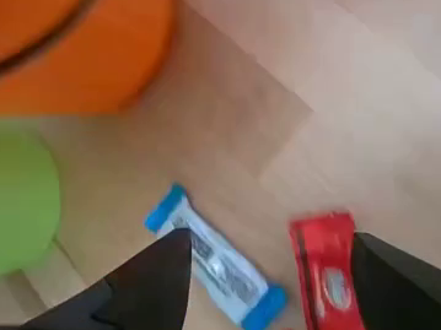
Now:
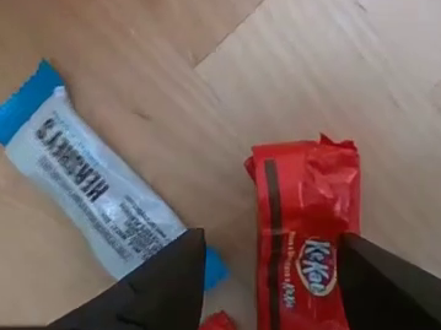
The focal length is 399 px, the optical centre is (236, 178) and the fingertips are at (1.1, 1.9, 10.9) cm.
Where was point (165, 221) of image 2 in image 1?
[248, 270]
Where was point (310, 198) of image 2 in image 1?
[326, 246]
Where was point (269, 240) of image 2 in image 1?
[306, 272]
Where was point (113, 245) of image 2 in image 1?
[220, 288]
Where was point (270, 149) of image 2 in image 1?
[301, 221]
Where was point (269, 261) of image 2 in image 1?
[308, 288]
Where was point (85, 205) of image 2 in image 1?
[202, 265]
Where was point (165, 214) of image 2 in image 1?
[247, 265]
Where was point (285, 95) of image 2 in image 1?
[312, 192]
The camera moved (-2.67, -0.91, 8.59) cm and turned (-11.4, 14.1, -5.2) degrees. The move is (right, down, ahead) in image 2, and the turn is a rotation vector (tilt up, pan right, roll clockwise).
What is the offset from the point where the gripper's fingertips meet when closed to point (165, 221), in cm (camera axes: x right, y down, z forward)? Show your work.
In image 1: (248, 270)
Lens distortion: small
With the camera's turn undone = (248, 270) rotated by (11.4, -14.1, 5.2) degrees = (144, 186)
Disparity in y = 186 - 221 = -35 px
Pixels from centre = 186 - 178 = 8 px
Depth = (focal length * move down - pixels from centre * move ahead) / disparity = (399 * (-0.91) - 8 * 8.59) / (-35) = (-363.09 - 68.72) / (-35) = -431.81 / (-35) = 12.3 cm
Right of the camera = (x - centre x) * depth / focal length = (165 - 236) * 12.3 / 399 = -2.2 cm
Down from the camera = (y - centre y) * depth / focal length = (221 - 178) * 12.3 / 399 = 1.3 cm
From the fingertips = (right, down, depth) - fingertips = (-2.2, 1.3, 12.3) - (1.1, 1.9, 10.9) = (-3.3, -0.6, 1.4) cm
Between the fingers? maybe
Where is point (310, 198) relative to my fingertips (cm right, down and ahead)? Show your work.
In image 1: (326, 246)
Lens distortion: small
With the camera's turn undone = (326, 246) rotated by (11.4, -14.1, 5.2) degrees = (223, 168)
Disparity in x = 223 - 310 = -87 px
Pixels from centre = 223 - 236 = -13 px
Depth = (focal length * move right - pixels from centre * move ahead) / disparity = (399 * (-2.67) - (-13) * 8.59) / (-87) = (-1065.33 - (-111.67)) / (-87) = -953.66 / (-87) = 11.0 cm
Right of the camera = (x - centre x) * depth / focal length = (310 - 236) * 11.0 / 399 = 2.0 cm
Down from the camera = (y - centre y) * depth / focal length = (198 - 178) * 11.0 / 399 = 0.6 cm
From the fingertips = (right, down, depth) - fingertips = (2.0, 0.6, 11.0) - (1.1, 1.9, 10.9) = (0.9, -1.3, 0.1) cm
Between the fingers? maybe
